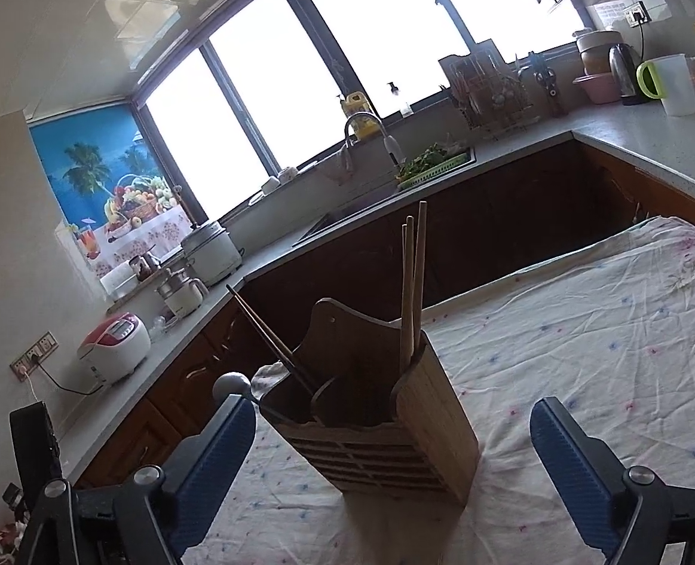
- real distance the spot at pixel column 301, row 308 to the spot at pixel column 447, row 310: 43.9 inches
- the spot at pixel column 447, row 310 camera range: 20.5 inches
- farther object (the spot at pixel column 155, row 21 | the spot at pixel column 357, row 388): The spot at pixel column 155, row 21
